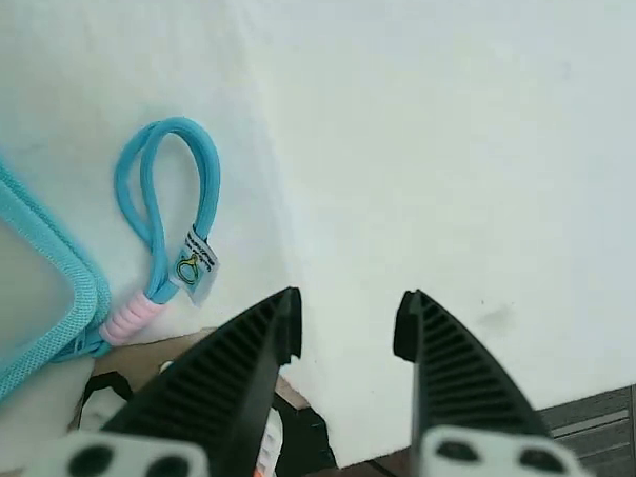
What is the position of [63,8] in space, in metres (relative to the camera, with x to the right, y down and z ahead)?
(-0.106, -0.096, 0.201)

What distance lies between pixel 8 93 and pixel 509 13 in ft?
0.725

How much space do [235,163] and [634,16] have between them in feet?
0.636

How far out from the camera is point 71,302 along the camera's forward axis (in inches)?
9.23

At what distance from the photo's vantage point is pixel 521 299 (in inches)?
9.72

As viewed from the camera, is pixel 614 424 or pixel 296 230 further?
pixel 614 424

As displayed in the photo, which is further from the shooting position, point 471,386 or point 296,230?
point 296,230

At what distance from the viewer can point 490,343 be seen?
0.253m

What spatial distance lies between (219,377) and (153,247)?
144mm

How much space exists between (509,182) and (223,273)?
0.146 meters

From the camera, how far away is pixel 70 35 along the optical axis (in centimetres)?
20.3

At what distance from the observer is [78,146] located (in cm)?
21.5

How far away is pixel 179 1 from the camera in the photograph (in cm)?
20.2

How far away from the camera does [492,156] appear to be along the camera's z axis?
0.740 feet

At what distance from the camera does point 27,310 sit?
0.234 metres

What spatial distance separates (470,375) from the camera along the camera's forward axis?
0.094 metres

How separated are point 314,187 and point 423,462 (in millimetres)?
165

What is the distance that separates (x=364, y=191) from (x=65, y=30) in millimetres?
146

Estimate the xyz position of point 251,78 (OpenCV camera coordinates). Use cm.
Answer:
(-3.0, -7.1, 21.1)

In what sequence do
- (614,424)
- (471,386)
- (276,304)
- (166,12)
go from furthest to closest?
(614,424) > (166,12) > (276,304) > (471,386)

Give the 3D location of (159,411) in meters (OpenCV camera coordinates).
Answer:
(-0.029, 0.032, 0.088)

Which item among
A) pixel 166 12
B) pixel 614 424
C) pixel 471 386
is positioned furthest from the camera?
pixel 614 424

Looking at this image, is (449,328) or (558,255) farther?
(558,255)
